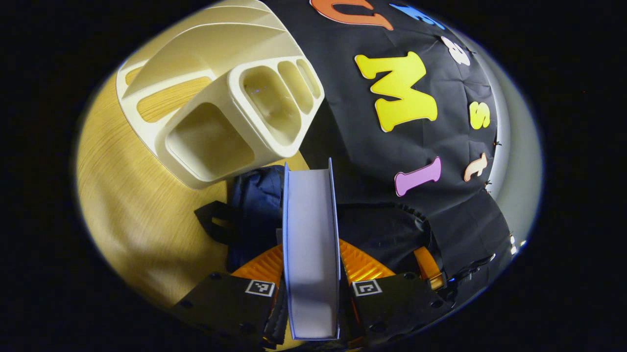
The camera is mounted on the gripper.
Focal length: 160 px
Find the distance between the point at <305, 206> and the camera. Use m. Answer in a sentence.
The distance from the camera to the point at <305, 206> is 0.119 meters.

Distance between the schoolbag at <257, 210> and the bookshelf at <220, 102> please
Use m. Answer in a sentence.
In the real scene, the schoolbag at <257, 210> and the bookshelf at <220, 102> are separated by 0.176 meters, point to point.

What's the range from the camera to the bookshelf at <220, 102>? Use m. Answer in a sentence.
Seen from the camera, the bookshelf at <220, 102> lies at a depth of 0.080 meters.

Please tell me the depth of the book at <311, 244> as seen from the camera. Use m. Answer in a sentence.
Measured from the camera, the book at <311, 244> is 0.102 meters away.

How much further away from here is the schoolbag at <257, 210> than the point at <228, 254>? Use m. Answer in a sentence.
The difference in camera distance, the schoolbag at <257, 210> minus the point at <228, 254>, is 0.057 meters.

